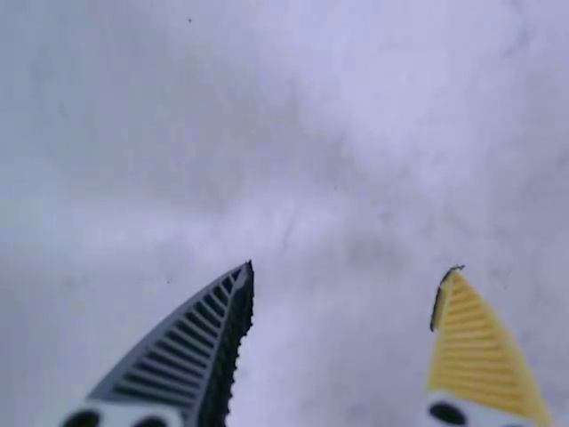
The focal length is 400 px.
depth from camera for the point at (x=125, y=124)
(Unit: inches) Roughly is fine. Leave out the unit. 6
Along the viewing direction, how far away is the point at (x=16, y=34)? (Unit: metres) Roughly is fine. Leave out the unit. 0.14
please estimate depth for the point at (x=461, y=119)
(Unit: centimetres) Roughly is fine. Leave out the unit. 15
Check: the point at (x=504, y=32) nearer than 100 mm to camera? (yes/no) no
